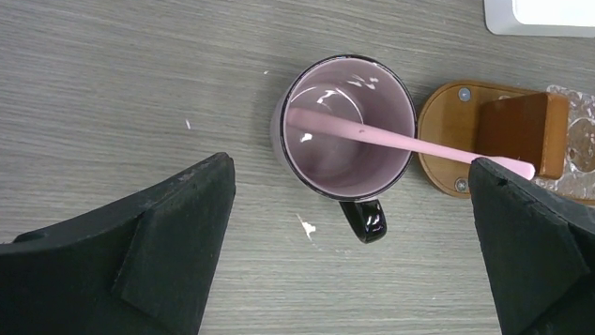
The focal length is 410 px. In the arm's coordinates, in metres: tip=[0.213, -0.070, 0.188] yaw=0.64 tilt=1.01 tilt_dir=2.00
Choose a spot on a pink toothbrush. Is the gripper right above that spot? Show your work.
Pink toothbrush: pixel (303, 118)
Spot straight below the gripper: (280, 161)
Error right in the picture ≈ 0.006 m
Error up in the picture ≈ 0.029 m
Picture right, in the arm's axes = (cos(yaw), sin(yaw)) = (cos(0.64), sin(0.64)) = (0.802, 0.597)
Picture up, in the arm's axes = (-sin(yaw), cos(yaw)) = (-0.597, 0.802)
Move = error right * picture right + error up * picture up = 0.006 * (0.802, 0.597) + 0.029 * (-0.597, 0.802) = (-0.013, 0.027) m
Goal = tip + move = (0.213, -0.070) + (-0.013, 0.027) = (0.200, -0.043) m
Distance to move = sqrt((-0.013)^2 + 0.027^2) = 0.030 m
Lined up (within 0.02 m)? 0.030 >= 0.02, so no
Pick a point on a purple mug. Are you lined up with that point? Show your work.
Purple mug: pixel (347, 87)
Spot straight below the gripper: (280, 161)
Error right in the picture ≈ 0.040 m
Error up in the picture ≈ 0.054 m
Picture right, in the arm's axes = (cos(yaw), sin(yaw)) = (cos(0.64), sin(0.64)) = (0.802, 0.597)
Picture up, in the arm's axes = (-sin(yaw), cos(yaw)) = (-0.597, 0.802)
Move = error right * picture right + error up * picture up = 0.040 * (0.802, 0.597) + 0.054 * (-0.597, 0.802) = (0.000, 0.067) m
Goal = tip + move = (0.213, -0.070) + (0.000, 0.067) = (0.213, -0.003) m
Distance to move = sqrt(0.000^2 + 0.067^2) = 0.067 m
Lined up (within 0.02 m)? 0.067 >= 0.02, so no
